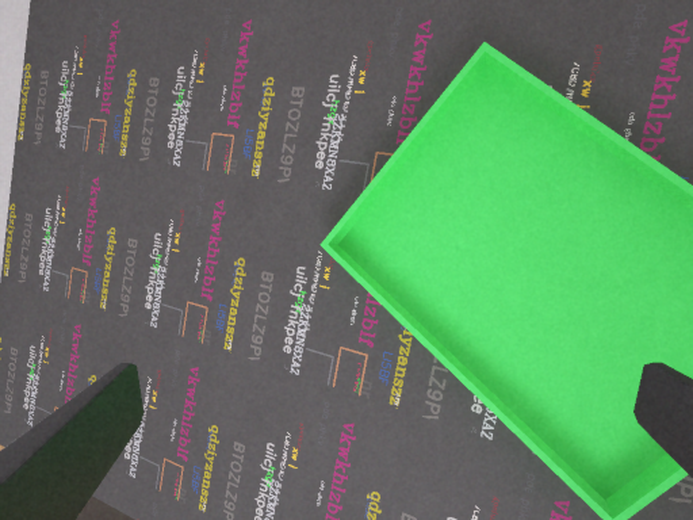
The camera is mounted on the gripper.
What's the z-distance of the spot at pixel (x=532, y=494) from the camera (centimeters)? Roughly 29.9 cm.
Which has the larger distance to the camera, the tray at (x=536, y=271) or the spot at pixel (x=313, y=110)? Looks like the spot at pixel (x=313, y=110).
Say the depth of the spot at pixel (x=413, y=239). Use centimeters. Close to 32.2 cm.
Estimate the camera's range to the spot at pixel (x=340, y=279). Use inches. Looks like 13.7 in.
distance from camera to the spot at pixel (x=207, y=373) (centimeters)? I'd estimate 39.8 cm.
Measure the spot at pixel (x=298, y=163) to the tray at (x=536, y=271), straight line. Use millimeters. It comes to 209 mm.
